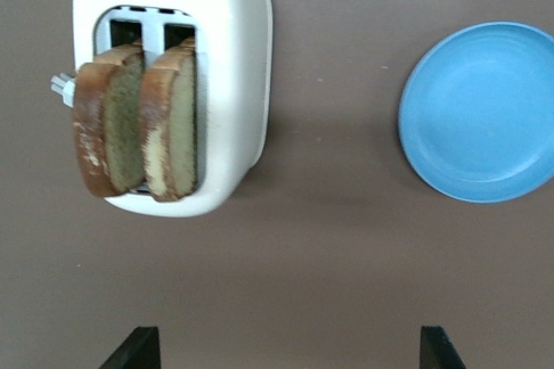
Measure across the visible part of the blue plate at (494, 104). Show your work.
True span ≈ 19.8 cm
Opposite edges: (493, 23), (493, 202)
Span in the image = 202 - 23 = 179 px
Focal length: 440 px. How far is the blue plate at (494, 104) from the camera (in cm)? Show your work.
Depth = focal length × true span / span in the image = 440 × 19.8 / 179 = 48.7 cm
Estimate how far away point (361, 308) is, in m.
0.583
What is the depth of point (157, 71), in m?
0.289
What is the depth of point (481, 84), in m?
0.486
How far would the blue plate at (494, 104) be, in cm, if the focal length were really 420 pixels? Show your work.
Depth = focal length × true span / span in the image = 420 × 19.8 / 179 = 46.5 cm
